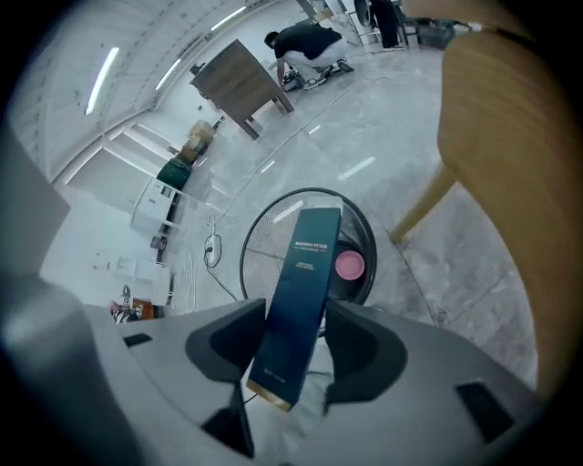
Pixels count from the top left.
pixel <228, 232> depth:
81 cm
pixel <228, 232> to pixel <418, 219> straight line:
89 cm
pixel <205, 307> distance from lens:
72 cm
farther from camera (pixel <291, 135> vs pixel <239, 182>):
pixel <239, 182>
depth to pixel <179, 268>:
115 cm
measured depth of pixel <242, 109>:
84 cm
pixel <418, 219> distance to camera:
22 cm
